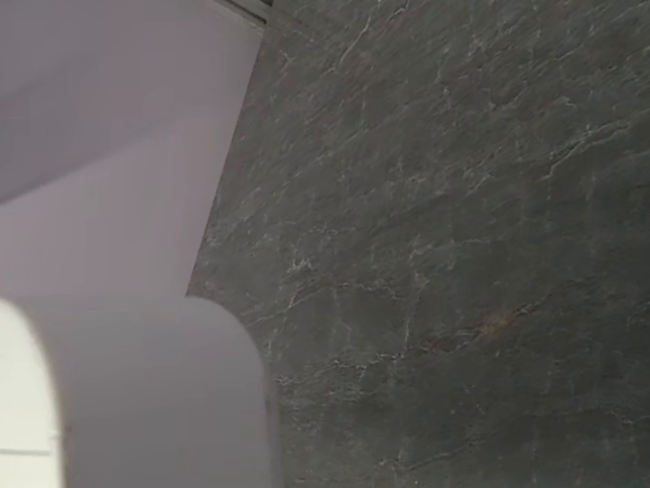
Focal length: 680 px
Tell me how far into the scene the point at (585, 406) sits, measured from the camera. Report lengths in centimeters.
About 32.4 centimeters.

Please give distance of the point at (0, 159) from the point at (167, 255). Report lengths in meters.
About 0.204 meters.

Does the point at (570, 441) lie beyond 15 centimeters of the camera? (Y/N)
Y.

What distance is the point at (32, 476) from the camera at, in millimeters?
About 67 millimeters.

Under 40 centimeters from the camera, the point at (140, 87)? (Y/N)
N.

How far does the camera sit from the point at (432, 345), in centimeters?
About 40.5 centimeters.

